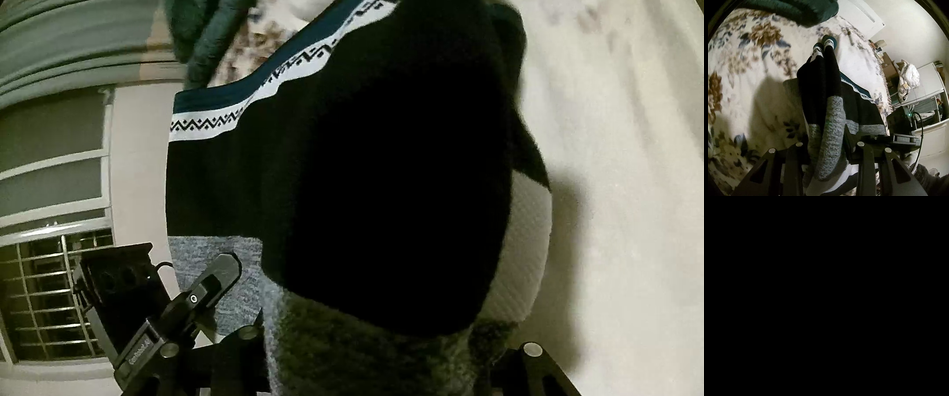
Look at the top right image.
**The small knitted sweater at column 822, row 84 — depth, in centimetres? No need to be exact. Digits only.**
9

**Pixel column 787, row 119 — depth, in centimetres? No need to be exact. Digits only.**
21

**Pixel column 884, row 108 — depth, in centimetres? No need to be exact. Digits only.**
59

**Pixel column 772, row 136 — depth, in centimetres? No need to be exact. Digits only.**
17

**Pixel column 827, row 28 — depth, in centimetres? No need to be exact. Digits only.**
47

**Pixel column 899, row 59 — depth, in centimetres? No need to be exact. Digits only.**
162

